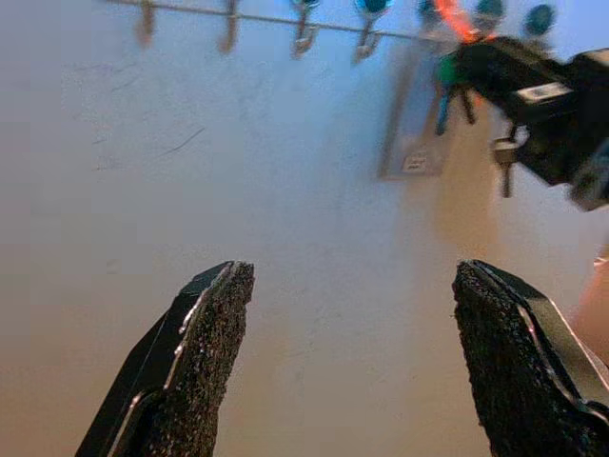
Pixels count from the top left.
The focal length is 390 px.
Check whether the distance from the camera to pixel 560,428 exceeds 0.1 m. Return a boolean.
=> False
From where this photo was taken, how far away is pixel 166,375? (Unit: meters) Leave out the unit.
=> 0.068
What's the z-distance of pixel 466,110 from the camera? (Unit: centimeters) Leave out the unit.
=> 25.8
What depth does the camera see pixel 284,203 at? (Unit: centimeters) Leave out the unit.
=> 25.9
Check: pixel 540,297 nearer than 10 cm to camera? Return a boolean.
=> True
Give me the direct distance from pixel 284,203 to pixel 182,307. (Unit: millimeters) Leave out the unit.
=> 181
